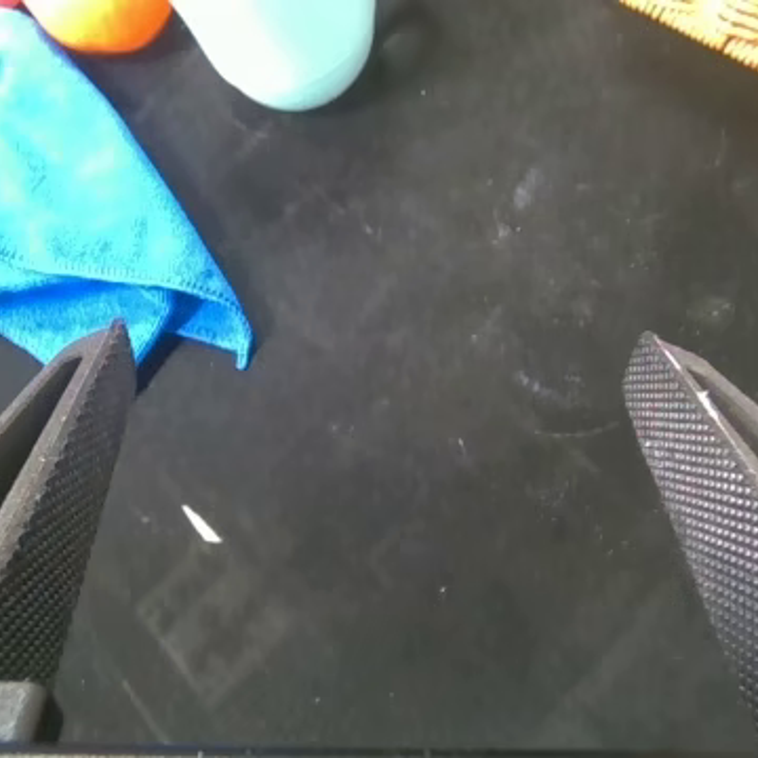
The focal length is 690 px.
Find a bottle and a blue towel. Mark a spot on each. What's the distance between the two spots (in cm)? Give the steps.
Bottle: pixel (283, 45), depth ≈ 25.3 cm
Blue towel: pixel (11, 222), depth ≈ 28.6 cm
Difference in the image plane ≈ 13.0 cm
Depth difference = 28.6 − 25.3 = 3.3 cm
Straight-line distance = √(difference in the image plane² + depth difference²) = √(13.0² + 3.3²) = 13.4 cm
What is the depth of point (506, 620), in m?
0.232
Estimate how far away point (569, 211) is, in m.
0.258
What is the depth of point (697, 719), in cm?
21.1
